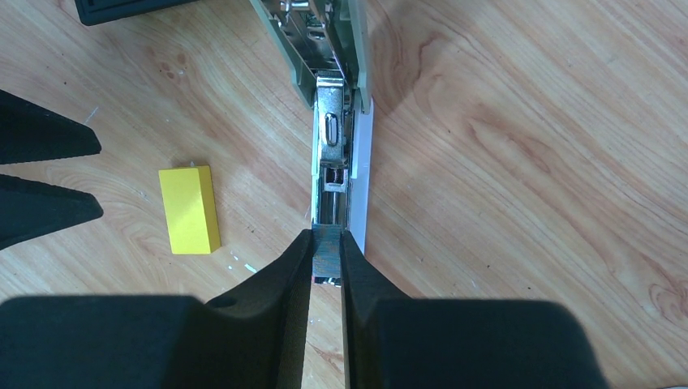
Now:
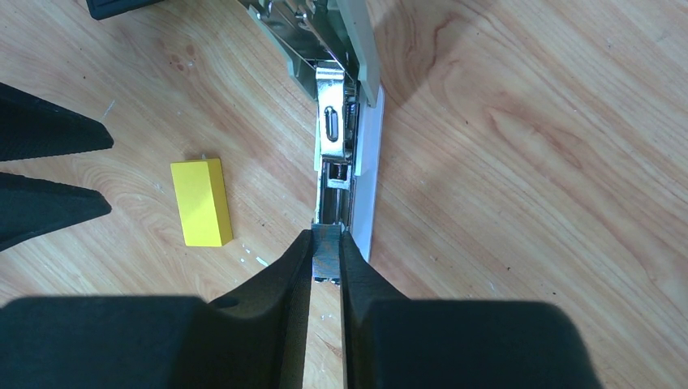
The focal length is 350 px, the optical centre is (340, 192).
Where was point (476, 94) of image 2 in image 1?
[457, 105]
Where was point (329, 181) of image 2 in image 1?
[326, 184]
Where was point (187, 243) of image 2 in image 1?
[174, 251]
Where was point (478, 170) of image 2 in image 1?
[459, 175]
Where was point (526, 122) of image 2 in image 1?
[501, 131]
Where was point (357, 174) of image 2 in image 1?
[353, 177]
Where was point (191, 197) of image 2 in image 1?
[179, 204]
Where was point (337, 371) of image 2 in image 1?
[326, 376]
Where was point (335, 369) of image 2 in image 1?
[324, 373]
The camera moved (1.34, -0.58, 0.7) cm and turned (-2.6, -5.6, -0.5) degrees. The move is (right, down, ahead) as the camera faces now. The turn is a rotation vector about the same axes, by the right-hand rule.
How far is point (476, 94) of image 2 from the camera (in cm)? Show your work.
In image 1: (457, 105)
Lens distortion: small
Corrected for the turn = (457, 105) rotated by (2.6, 5.6, 0.5) degrees = (499, 85)
Shift in x = 499 − 476 = 23 px
Pixels from centre = 499 − 340 = 159 px
Depth = (focal length × move right − pixels from centre × move ahead) ÷ shift = (350 × 1.34 − 159 × 0.7) ÷ 23 = (469 − 111.3) ÷ 23 = 357.7 ÷ 23 = 15.6 cm
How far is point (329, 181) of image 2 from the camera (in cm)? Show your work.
In image 1: (326, 184)
Lens distortion: small
Corrected for the turn = (326, 184) rotated by (2.6, 5.6, 0.5) degrees = (360, 168)
Shift in x = 360 − 329 = 31 px
Pixels from centre = 360 − 340 = 20 px
Depth = (focal length × move right − pixels from centre × move ahead) ÷ shift = (350 × 1.34 − 20 × 0.7) ÷ 31 = (469 − 14) ÷ 31 = 455 ÷ 31 = 14.7 cm
